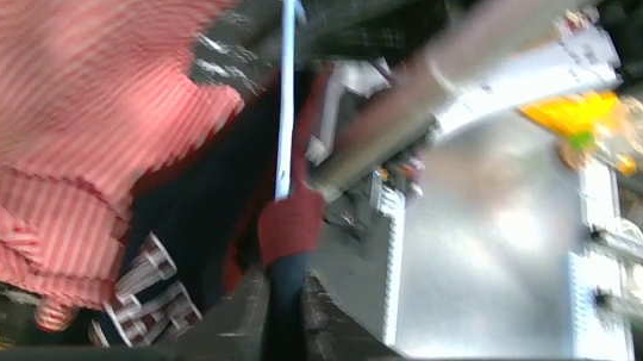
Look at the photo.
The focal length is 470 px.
To move the red garment located at (33, 205) closer to the middle of the picture, which way would it have to go, right or left? -> Right
Is the part of the red garment located at (33, 205) lost if only the left half of the frame is kept? -> No
